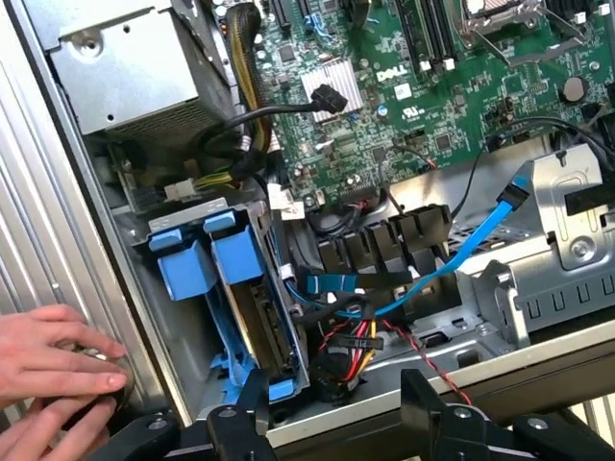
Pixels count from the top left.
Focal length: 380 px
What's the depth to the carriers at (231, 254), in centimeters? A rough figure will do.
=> 21 centimeters
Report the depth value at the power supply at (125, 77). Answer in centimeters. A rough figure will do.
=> 19 centimeters
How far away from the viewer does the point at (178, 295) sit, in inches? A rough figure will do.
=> 8 inches
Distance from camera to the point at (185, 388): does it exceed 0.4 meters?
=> nope
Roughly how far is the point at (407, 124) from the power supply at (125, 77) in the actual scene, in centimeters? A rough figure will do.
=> 24 centimeters
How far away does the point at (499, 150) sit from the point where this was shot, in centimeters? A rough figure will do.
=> 36 centimeters
